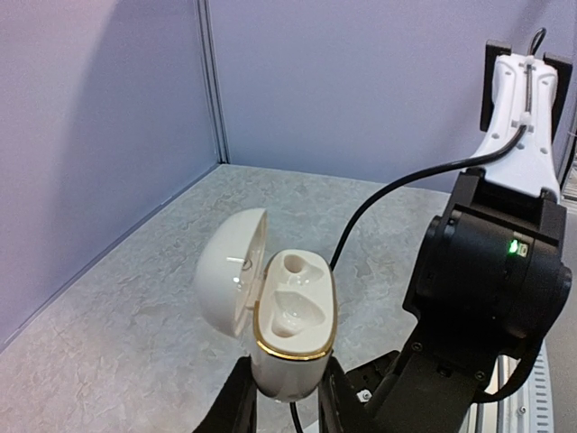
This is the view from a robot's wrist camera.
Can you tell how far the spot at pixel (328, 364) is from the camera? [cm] around 8.4cm
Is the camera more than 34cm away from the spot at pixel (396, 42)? yes
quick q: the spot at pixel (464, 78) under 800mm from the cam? yes
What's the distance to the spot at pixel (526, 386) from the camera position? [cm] around 27.2cm
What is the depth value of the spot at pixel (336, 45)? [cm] around 68.7cm
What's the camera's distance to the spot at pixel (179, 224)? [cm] around 66.8cm
